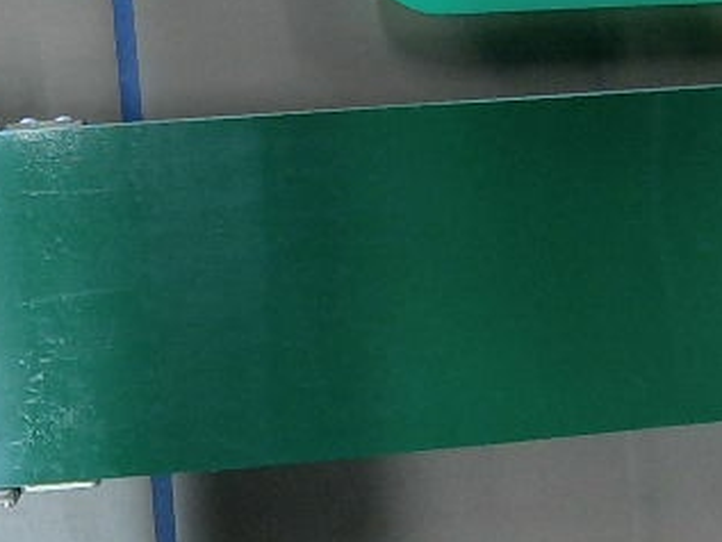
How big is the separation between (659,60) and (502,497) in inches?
9.31

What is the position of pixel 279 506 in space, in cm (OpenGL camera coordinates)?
(-4.1, -11.7, -53.0)

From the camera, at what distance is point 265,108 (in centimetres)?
51.7

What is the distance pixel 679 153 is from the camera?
480 mm

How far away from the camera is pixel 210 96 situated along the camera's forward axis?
1.677ft

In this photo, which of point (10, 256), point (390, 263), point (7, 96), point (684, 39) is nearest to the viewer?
point (10, 256)

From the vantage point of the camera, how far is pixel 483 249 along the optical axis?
1.522 feet

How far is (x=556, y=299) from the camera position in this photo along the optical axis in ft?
1.55

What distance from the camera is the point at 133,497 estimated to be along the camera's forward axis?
0.52 meters

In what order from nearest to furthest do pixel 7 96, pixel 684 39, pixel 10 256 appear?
pixel 10 256 < pixel 7 96 < pixel 684 39

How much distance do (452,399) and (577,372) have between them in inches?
2.22

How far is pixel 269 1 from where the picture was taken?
20.23 inches

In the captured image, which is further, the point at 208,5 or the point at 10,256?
the point at 208,5

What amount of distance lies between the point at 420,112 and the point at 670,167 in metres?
0.11

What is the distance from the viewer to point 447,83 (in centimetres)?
53.4

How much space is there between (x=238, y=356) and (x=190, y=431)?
3.8cm

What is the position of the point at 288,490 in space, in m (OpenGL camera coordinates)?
(-0.037, -0.109, -0.530)

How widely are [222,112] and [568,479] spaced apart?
0.839 ft

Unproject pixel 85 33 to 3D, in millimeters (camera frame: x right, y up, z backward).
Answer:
(-134, 116, -497)

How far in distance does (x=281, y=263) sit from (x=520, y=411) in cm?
12.3

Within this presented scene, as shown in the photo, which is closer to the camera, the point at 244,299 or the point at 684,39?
the point at 244,299

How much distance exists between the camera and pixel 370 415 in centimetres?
45.9

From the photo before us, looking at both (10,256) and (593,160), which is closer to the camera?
(10,256)
